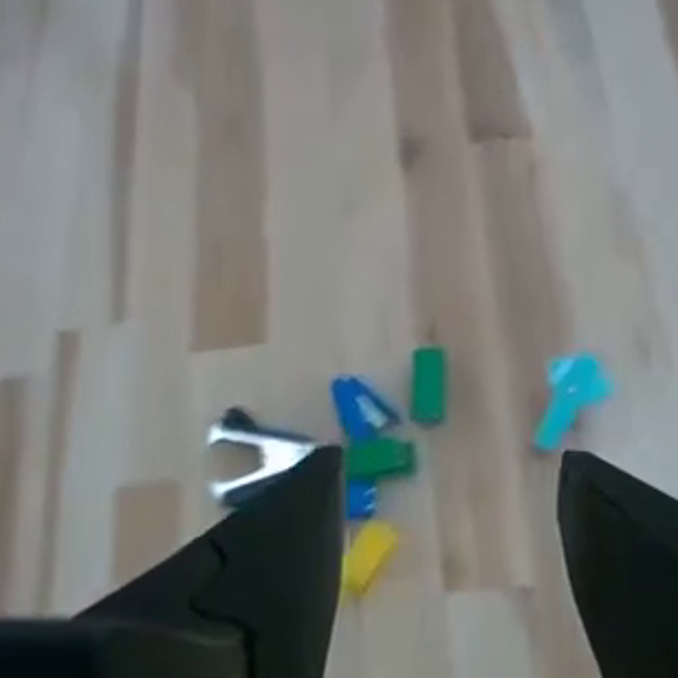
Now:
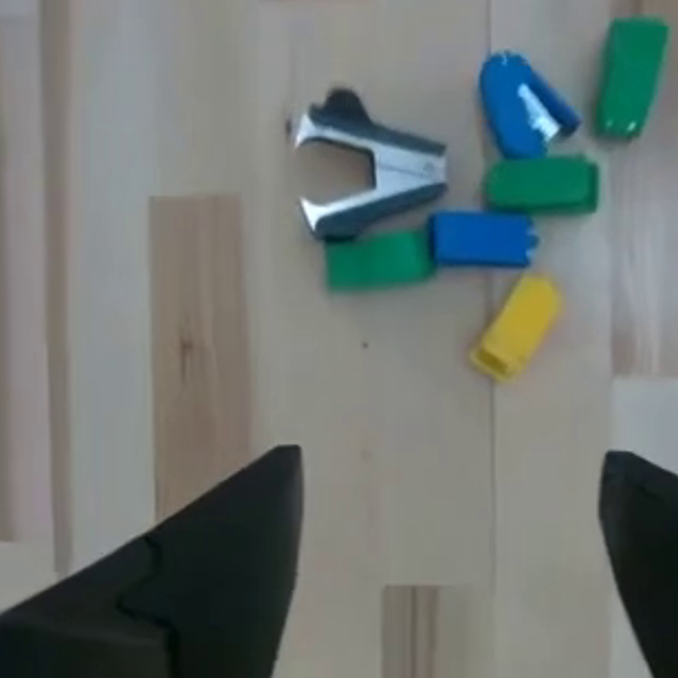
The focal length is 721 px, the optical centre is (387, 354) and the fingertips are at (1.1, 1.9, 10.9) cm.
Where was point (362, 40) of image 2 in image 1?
[256, 373]
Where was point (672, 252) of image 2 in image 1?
[475, 498]
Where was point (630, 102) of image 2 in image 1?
[430, 400]
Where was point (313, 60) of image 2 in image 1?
[224, 388]
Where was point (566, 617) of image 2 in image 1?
out of view
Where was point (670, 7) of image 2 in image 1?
[453, 339]
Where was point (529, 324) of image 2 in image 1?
[370, 556]
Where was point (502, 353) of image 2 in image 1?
[357, 578]
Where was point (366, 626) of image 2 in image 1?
out of view
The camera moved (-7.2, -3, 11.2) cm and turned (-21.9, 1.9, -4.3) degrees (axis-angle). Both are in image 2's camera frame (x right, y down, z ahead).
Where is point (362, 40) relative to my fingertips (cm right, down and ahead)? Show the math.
In image 1: (256, 373)
Lens distortion: small
Without the rotation = (256, 373) rotated by (21.9, -1.9, 4.3) degrees = (231, 73)
Shift in x = 231 - 362 = -131 px
Pixels from centre = 231 - 387 = -156 px
Depth = (focal length × move right - pixels from centre × move ahead) / shift = (721 × (-7.2) - (-156) × 11.2) / (-131) = (-5191.2 - (-1747.2)) / (-131) = -3444 / (-131) = 26.3 cm
Right of the camera = (x - centre x) × depth / focal length = (362 - 387) × 26.3 / 721 = -0.9 cm
Down from the camera = (y - centre y) × depth / focal length = (40 - 354) × 26.3 / 721 = -11.5 cm
Offset = (right, down, depth) - fingertips = (-0.9, -11.5, 26.3) - (1.1, 1.9, 10.9) = (-2.0, -13.4, 15.4) cm
Would closing now pinch that exact spot? no
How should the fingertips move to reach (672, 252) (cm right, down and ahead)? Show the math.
In image 1: (475, 498)
Lens distortion: small
Without the rotation = (475, 498) rotated by (21.9, -1.9, 4.3) degrees = (450, 225)
Shift in x = 450 - 672 = -222 px
Pixels from centre = 450 - 387 = 63 px
Depth = (focal length × move right - pixels from centre × move ahead) / shift = (721 × (-7.2) - 63 × 11.2) / (-222) = (-5191.2 - 705.6) / (-222) = -5896.8 / (-222) = 26.6 cm
Right of the camera = (x - centre x) × depth / focal length = (672 - 387) × 26.6 / 721 = 10.5 cm
Down from the camera = (y - centre y) × depth / focal length = (252 - 354) × 26.6 / 721 = -3.8 cm
Offset = (right, down, depth) - fingertips = (10.5, -3.8, 26.6) - (1.1, 1.9, 10.9) = (9.4, -5.7, 15.7) cm
Would closing now pinch that exact spot? no
